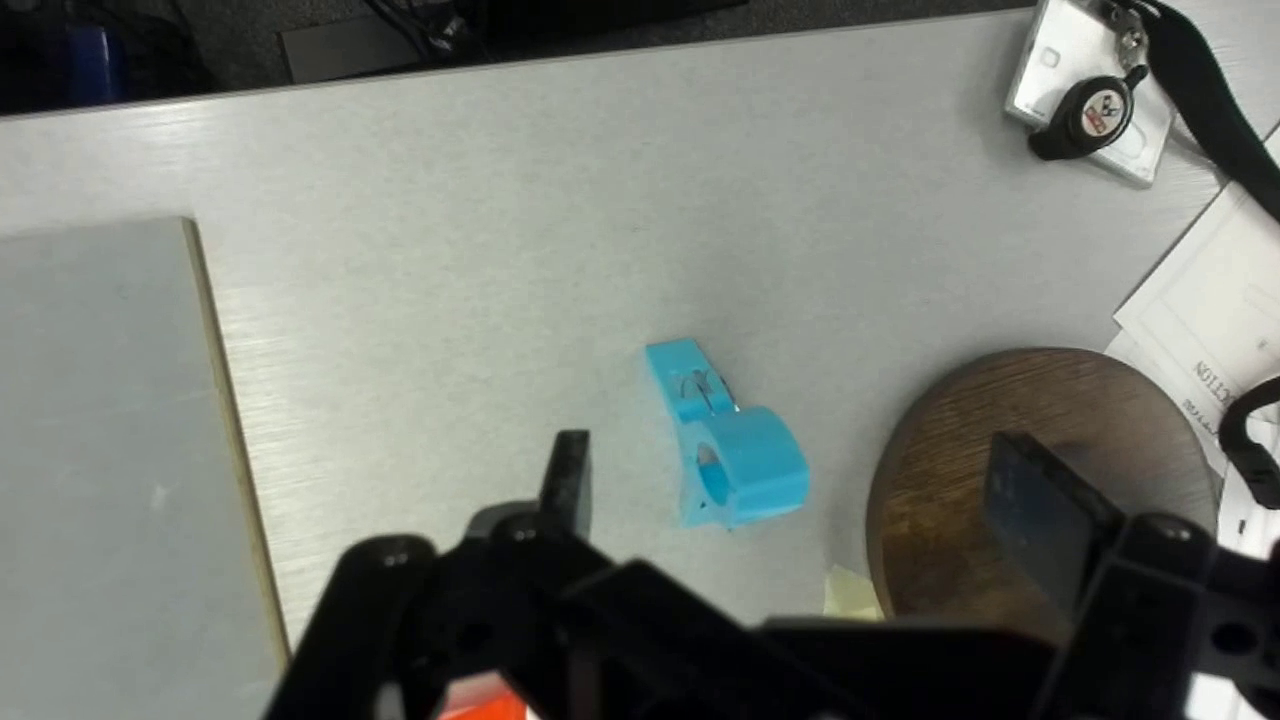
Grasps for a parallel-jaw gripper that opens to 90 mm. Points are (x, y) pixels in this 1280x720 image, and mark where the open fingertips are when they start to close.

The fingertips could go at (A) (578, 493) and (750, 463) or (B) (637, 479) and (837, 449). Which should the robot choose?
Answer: B

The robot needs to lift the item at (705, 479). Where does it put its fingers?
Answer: [[667, 441], [802, 417]]

